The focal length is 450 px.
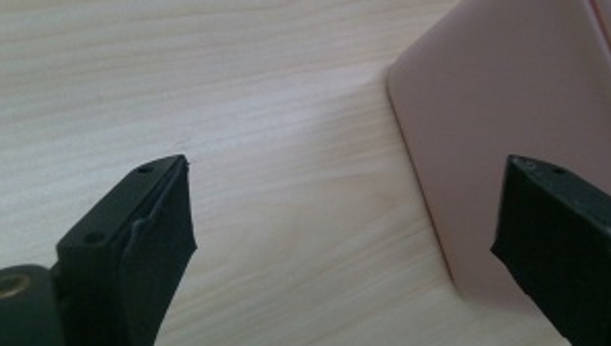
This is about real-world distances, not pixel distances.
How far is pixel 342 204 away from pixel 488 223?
0.071m

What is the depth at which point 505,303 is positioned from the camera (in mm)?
216

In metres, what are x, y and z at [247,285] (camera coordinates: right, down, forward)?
(-0.027, 0.053, 0.213)

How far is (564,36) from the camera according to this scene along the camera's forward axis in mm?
147

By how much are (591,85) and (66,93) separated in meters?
0.210

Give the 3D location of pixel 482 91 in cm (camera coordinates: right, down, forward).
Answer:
(7.5, -3.5, 18.9)

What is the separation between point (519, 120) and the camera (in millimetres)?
176

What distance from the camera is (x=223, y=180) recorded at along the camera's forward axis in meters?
0.217

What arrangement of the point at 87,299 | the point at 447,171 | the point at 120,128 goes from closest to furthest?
the point at 87,299 → the point at 120,128 → the point at 447,171

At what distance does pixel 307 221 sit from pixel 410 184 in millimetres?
64

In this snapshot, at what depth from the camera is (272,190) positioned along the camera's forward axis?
22.5 cm

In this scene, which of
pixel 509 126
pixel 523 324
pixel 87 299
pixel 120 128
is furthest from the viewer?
pixel 523 324

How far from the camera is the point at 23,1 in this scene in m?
0.200

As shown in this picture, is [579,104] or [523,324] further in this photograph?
[523,324]

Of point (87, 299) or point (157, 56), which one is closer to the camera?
point (87, 299)

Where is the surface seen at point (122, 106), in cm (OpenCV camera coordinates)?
(-8.6, -3.2, 20.7)

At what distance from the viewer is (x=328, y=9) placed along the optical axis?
0.828 feet

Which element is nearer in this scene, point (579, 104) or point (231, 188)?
point (579, 104)

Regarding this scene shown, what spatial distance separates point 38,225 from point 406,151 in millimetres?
186

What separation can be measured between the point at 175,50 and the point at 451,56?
0.434 feet

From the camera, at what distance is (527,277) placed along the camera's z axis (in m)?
0.088

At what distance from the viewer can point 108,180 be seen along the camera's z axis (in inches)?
7.89

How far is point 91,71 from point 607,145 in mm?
211
